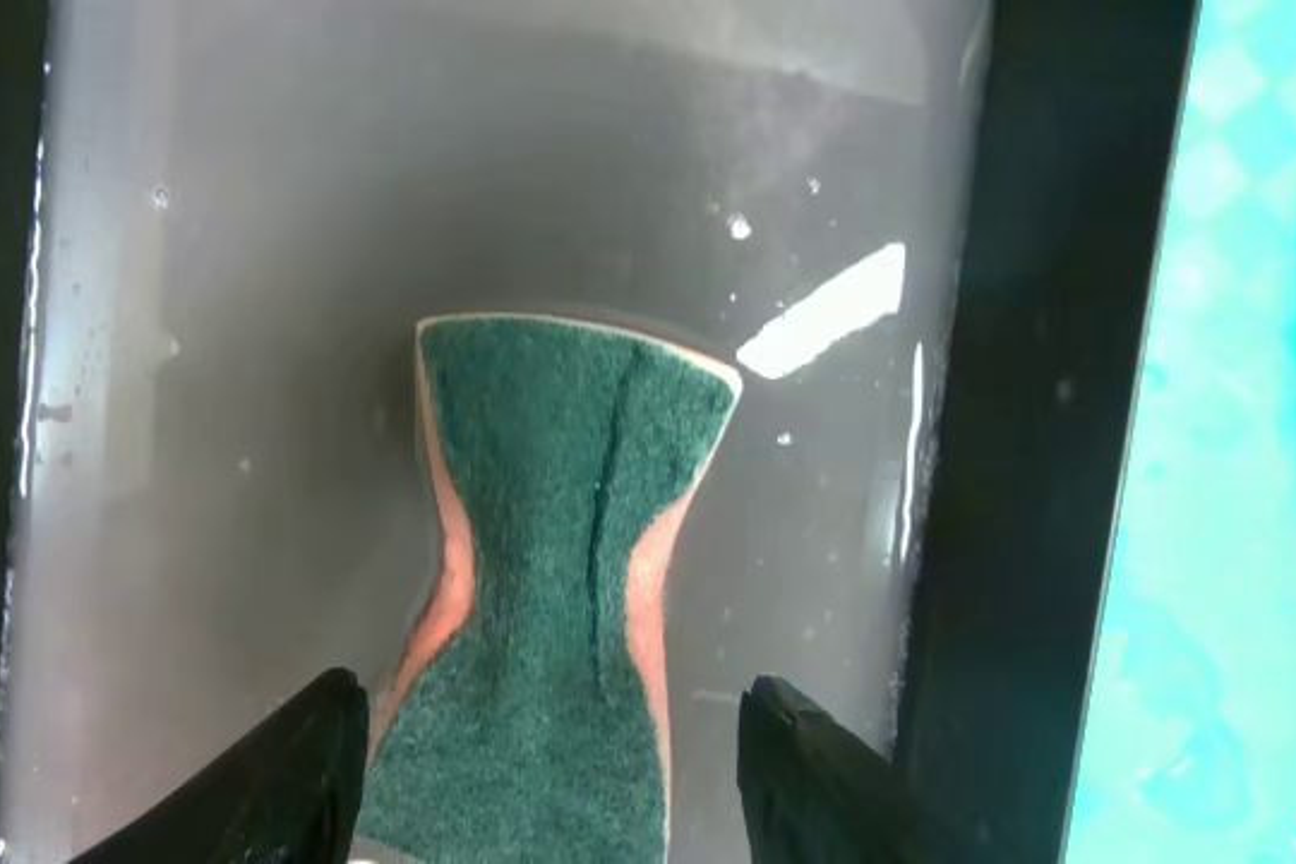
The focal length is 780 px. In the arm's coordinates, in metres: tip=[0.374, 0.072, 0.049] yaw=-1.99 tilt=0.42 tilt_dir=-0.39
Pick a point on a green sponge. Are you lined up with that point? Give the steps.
Green sponge: pixel (565, 529)
Going straight down, the gripper lands at: (548, 685)
Error right in the image ~ 0.003 m
Error up in the image ~ 0.021 m
Image right, in the arm's axes = (cos(yaw), sin(yaw)) = (cos(-1.99), sin(-1.99)) = (-0.407, -0.913)
Image up, in the arm's axes = (-sin(yaw), cos(yaw)) = (0.913, -0.407)
Move = error right * image right + error up * image up = 0.003 * (-0.407, -0.913) + 0.021 * (0.913, -0.407) = (0.018, -0.011) m
New position = tip + move = (0.374, 0.072) + (0.018, -0.011) = (0.392, 0.061) m
Length of the move = sqrt(0.018**2 + (-0.011)**2) = 0.021 m
Lined up (within 0.02 m)? 0.021 >= 0.02, so no
